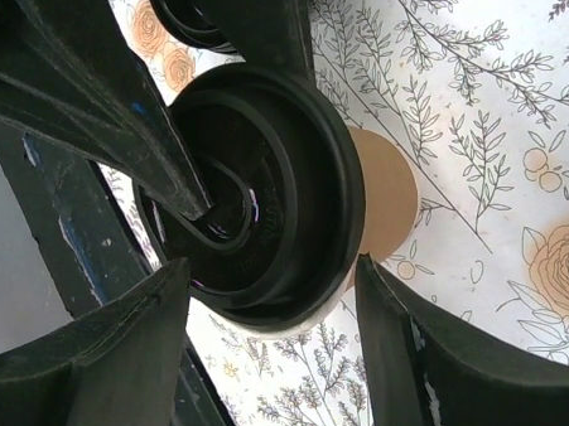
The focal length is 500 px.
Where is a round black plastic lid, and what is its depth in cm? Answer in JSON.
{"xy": [295, 182], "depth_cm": 13.9}
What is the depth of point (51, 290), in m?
0.457
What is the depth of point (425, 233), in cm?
23.3
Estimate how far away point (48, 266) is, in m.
0.455
